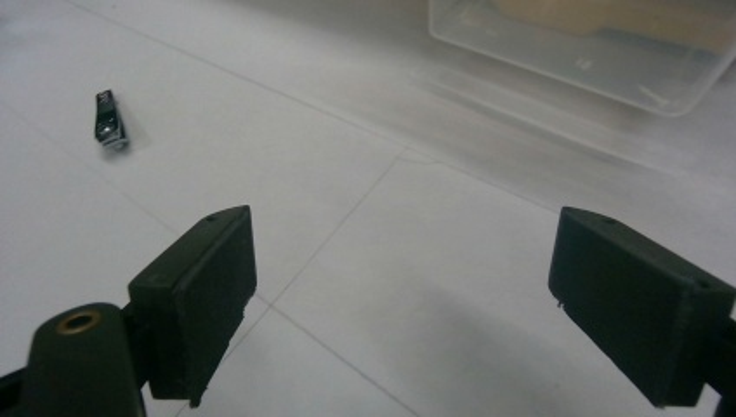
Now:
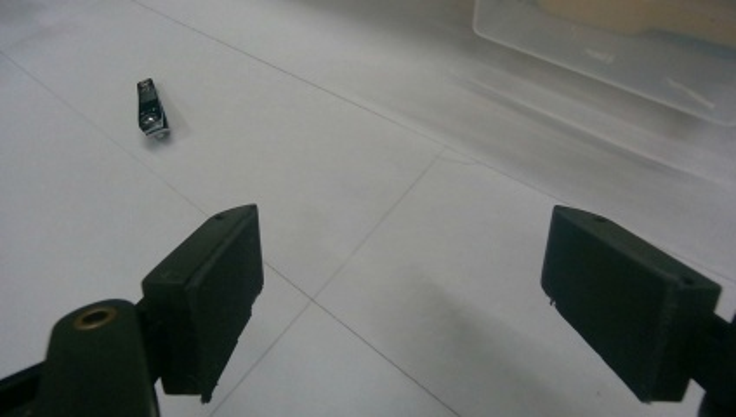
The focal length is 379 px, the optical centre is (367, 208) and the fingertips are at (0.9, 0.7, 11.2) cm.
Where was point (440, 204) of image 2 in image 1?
[401, 203]
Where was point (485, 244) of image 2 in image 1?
[447, 241]
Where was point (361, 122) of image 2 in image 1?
[323, 126]
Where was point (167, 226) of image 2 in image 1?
[124, 237]
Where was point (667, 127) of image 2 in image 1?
[619, 121]
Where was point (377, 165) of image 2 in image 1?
[338, 168]
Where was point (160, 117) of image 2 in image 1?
[117, 127]
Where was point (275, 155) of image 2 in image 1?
[235, 162]
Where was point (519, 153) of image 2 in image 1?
[479, 151]
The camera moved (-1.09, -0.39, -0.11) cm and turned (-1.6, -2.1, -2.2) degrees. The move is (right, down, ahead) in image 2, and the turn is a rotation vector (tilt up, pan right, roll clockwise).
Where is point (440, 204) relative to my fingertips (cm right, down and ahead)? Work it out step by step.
In image 1: (401, 203)
Lens distortion: small
With the camera's turn undone = (401, 203) rotated by (1.6, 2.1, 2.2) degrees = (415, 194)
Disparity in x = 415 - 440 = -25 px
Pixels from centre = 415 - 367 = 48 px
Depth = (focal length × move right - pixels from centre × move ahead) / disparity = (379 × (-1.09) - 48 × (-0.11)) / (-25) = (-413.11 - (-5.28)) / (-25) = -407.83 / (-25) = 16.3 cm
Right of the camera = (x - centre x) × depth / focal length = (440 - 367) × 16.3 / 379 = 3.1 cm
Down from the camera = (y - centre y) × depth / focal length = (204 - 208) × 16.3 / 379 = -0.2 cm
Offset = (right, down, depth) - fingertips = (3.1, -0.2, 16.3) - (0.9, 0.7, 11.2) = (2.2, -0.9, 5.1) cm
Would the fingertips close on that exact spot? no
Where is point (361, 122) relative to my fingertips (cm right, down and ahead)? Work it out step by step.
In image 1: (323, 126)
Lens distortion: small
With the camera's turn undone = (323, 126) rotated by (1.6, 2.1, 2.2) degrees = (340, 114)
Disparity in x = 340 - 361 = -21 px
Pixels from centre = 340 - 367 = -27 px
Depth = (focal length × move right - pixels from centre × move ahead) / disparity = (379 × (-1.09) - (-27) × (-0.11)) / (-21) = (-413.11 - 2.97) / (-21) = -416.08 / (-21) = 19.8 cm
Right of the camera = (x - centre x) × depth / focal length = (361 - 367) × 19.8 / 379 = -0.3 cm
Down from the camera = (y - centre y) × depth / focal length = (122 - 208) × 19.8 / 379 = -4.5 cm
Offset = (right, down, depth) - fingertips = (-0.3, -4.5, 19.8) - (0.9, 0.7, 11.2) = (-1.2, -5.2, 8.6) cm
Would the fingertips close on that exact spot? no
